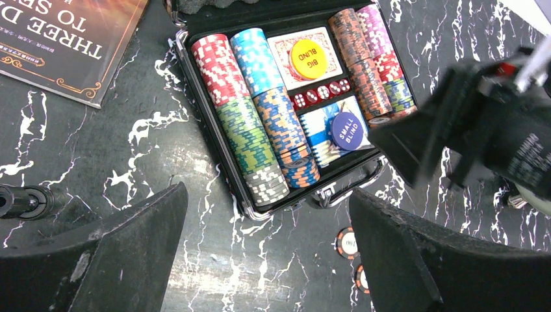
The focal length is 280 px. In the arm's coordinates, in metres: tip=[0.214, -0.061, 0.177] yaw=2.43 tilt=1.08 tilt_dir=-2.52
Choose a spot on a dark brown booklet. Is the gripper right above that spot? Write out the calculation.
Dark brown booklet: at (65, 37)
Going straight down, the gripper lands at: (203, 196)
Error right in the picture ~ -0.135 m
Error up in the picture ~ 0.143 m
Picture right, in the arm's axes = (cos(yaw), sin(yaw)) = (cos(2.43), sin(2.43)) = (-0.757, 0.653)
Picture up, in the arm's axes = (-sin(yaw), cos(yaw)) = (-0.653, -0.757)
Move = error right * picture right + error up * picture up = -0.135 * (-0.757, 0.653) + 0.143 * (-0.653, -0.757) = (0.009, -0.196) m
New position = tip + move = (0.214, -0.061) + (0.009, -0.196) = (0.223, -0.257) m
Distance to move = sqrt(0.009**2 + (-0.196)**2) = 0.196 m
Lined up (within 0.02 m)? 0.196 >= 0.02, so no
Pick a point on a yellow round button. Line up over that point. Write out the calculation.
Yellow round button: at (307, 55)
Going straight down, the gripper lands at: (203, 196)
Error right in the picture ~ 0.107 m
Error up in the picture ~ 0.166 m
Picture right, in the arm's axes = (cos(yaw), sin(yaw)) = (cos(2.43), sin(2.43)) = (-0.757, 0.653)
Picture up, in the arm's axes = (-sin(yaw), cos(yaw)) = (-0.653, -0.757)
Move = error right * picture right + error up * picture up = 0.107 * (-0.757, 0.653) + 0.166 * (-0.653, -0.757) = (-0.189, -0.056) m
New position = tip + move = (0.214, -0.061) + (-0.189, -0.056) = (0.025, -0.117) m
Distance to move = sqrt((-0.189)**2 + (-0.056)**2) = 0.197 m
Lined up before moving (within 0.02 m)? 0.197 >= 0.02, so no
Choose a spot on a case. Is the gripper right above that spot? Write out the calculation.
Case: at (284, 16)
Going straight down, the gripper lands at: (203, 196)
Error right in the picture ~ 0.076 m
Error up in the picture ~ 0.206 m
Picture right, in the arm's axes = (cos(yaw), sin(yaw)) = (cos(2.43), sin(2.43)) = (-0.757, 0.653)
Picture up, in the arm's axes = (-sin(yaw), cos(yaw)) = (-0.653, -0.757)
Move = error right * picture right + error up * picture up = 0.076 * (-0.757, 0.653) + 0.206 * (-0.653, -0.757) = (-0.192, -0.106) m
New position = tip + move = (0.214, -0.061) + (-0.192, -0.106) = (0.022, -0.167) m
Distance to move = sqrt((-0.192)**2 + (-0.106)**2) = 0.219 m
Lined up (within 0.02 m)? 0.219 >= 0.02, so no
